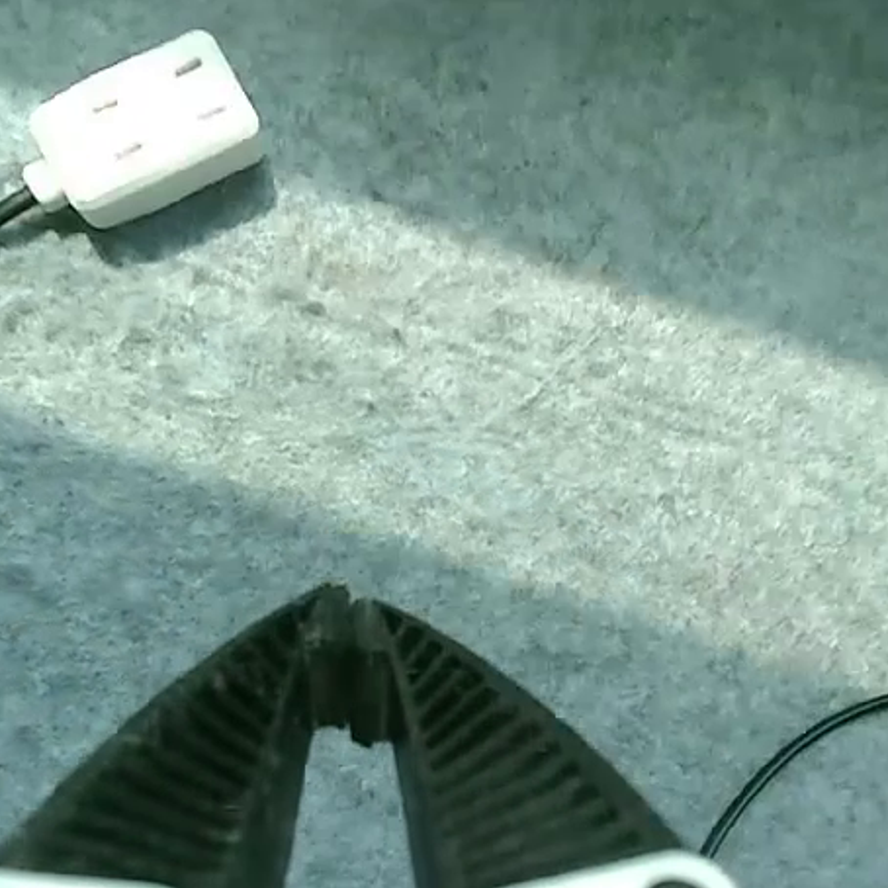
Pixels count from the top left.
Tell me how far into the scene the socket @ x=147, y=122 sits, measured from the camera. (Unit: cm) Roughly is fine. 21 cm
